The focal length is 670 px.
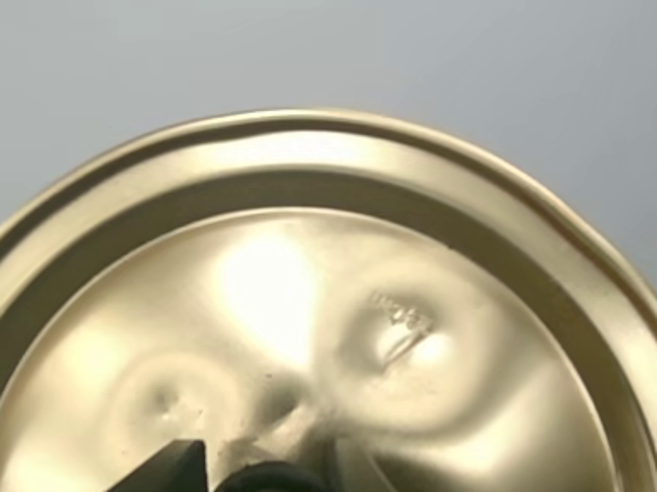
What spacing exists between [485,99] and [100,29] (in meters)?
0.22

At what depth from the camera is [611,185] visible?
389mm

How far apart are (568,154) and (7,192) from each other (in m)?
0.32

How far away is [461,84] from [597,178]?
96mm

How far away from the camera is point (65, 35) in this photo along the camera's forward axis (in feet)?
1.24

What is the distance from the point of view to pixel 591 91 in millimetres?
384

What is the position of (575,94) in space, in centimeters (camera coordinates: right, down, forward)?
(14.1, -8.6, 38.4)

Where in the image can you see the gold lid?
(295, 292)

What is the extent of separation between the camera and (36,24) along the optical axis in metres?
0.38

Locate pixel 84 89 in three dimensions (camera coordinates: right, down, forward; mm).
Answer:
(-136, -87, 381)

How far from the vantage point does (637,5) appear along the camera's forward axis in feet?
1.26

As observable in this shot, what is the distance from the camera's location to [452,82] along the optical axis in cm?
38.5

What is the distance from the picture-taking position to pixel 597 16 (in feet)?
1.26

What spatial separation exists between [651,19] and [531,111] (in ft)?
0.28

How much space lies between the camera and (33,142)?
38.2 cm
